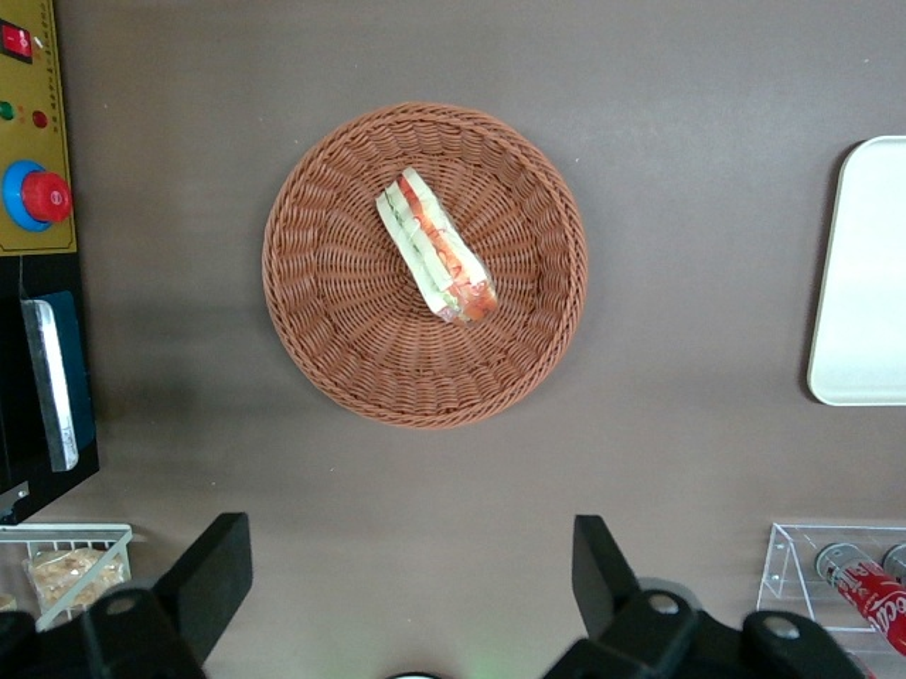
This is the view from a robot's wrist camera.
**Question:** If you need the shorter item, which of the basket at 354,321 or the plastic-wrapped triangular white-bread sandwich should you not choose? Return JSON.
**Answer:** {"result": "the basket"}

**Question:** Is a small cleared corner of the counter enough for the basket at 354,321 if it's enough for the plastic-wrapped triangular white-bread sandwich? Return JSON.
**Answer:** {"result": "no"}

